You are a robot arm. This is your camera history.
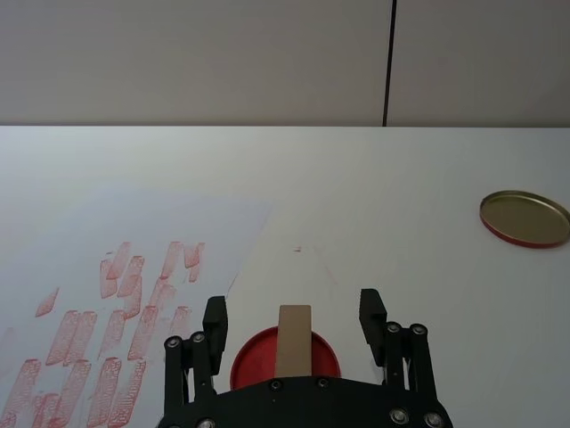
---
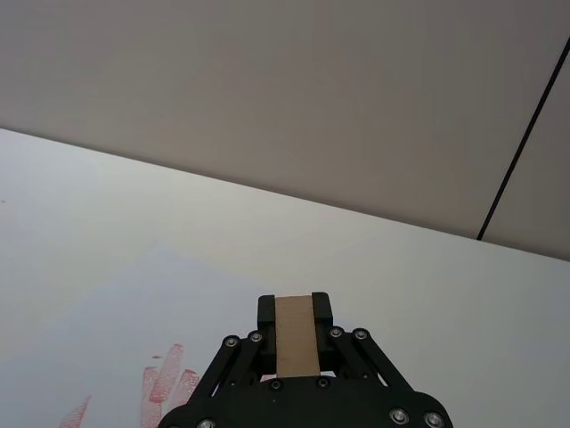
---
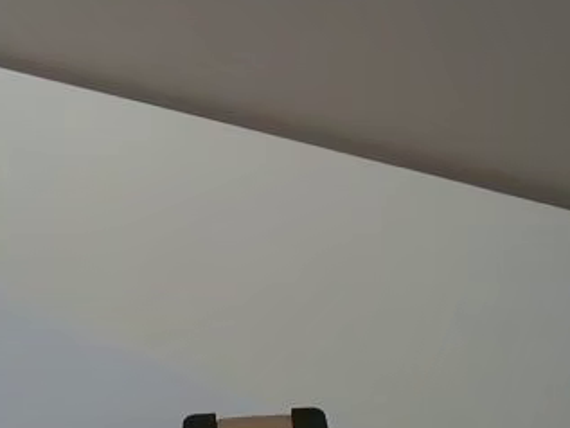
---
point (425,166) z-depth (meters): 0.32
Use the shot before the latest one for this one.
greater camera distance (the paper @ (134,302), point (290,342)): paper @ (134,302)
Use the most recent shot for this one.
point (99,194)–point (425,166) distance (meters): 0.14
